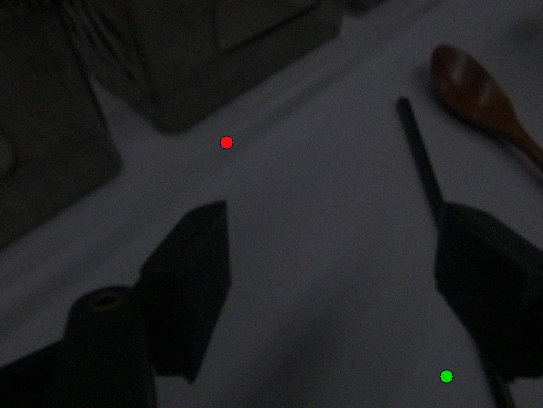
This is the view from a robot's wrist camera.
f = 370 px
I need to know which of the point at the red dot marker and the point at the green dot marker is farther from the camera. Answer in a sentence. Measured from the camera, the farther of the point at the red dot marker and the point at the green dot marker is the point at the red dot marker.
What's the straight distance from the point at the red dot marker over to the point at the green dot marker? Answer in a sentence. The actual distance between the point at the red dot marker and the point at the green dot marker is close to 14.5 centimetres.
